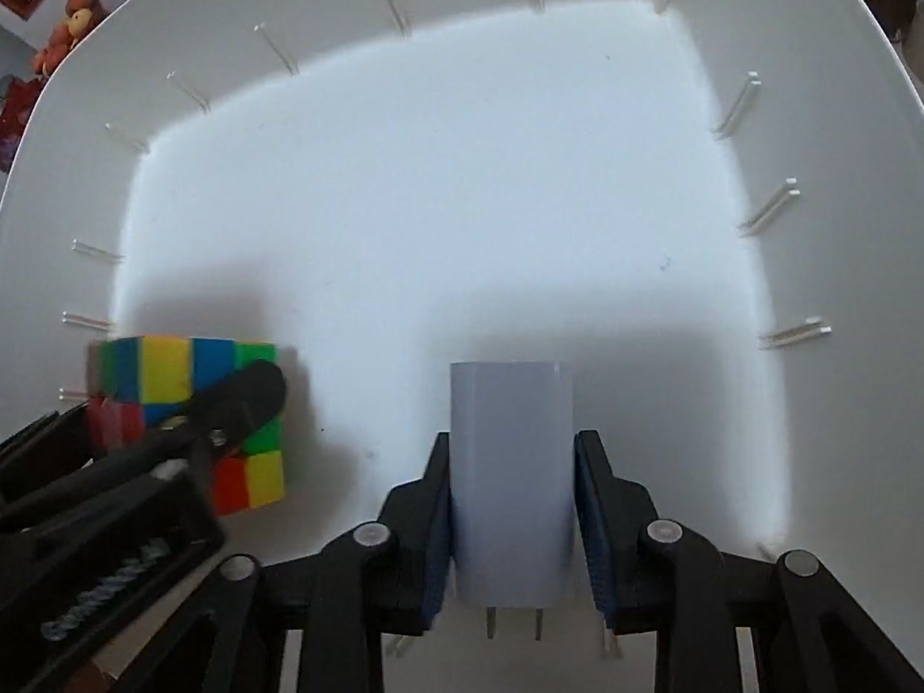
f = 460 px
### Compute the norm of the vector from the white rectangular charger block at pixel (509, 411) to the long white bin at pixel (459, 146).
103 millimetres

